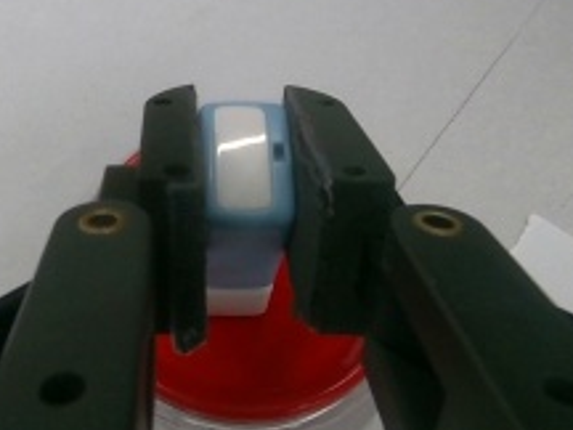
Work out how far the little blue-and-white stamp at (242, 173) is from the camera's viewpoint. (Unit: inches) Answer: 3.9 inches
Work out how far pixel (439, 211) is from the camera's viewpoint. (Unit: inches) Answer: 3.3 inches
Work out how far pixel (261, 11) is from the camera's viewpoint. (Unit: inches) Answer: 7.6 inches
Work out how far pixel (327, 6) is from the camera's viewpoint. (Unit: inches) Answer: 7.8 inches
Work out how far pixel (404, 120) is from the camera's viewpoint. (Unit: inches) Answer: 6.9 inches
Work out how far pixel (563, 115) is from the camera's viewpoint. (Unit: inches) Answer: 7.2 inches
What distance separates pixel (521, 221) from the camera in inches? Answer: 6.4 inches
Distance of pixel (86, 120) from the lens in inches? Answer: 6.4 inches
